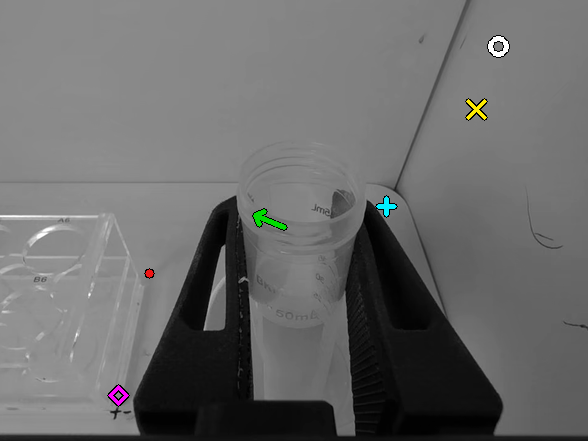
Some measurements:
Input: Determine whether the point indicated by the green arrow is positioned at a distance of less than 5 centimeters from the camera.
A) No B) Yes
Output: A)
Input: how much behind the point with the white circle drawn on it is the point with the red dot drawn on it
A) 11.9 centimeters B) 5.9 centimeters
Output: B)
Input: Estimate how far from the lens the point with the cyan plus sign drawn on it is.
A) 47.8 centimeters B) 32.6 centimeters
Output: B)
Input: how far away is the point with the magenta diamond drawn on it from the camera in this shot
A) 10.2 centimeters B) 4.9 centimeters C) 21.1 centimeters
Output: C)
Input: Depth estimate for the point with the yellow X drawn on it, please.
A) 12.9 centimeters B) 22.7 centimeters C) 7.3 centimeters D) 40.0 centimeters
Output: B)
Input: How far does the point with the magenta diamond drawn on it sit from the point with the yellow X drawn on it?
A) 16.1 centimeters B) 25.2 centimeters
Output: B)
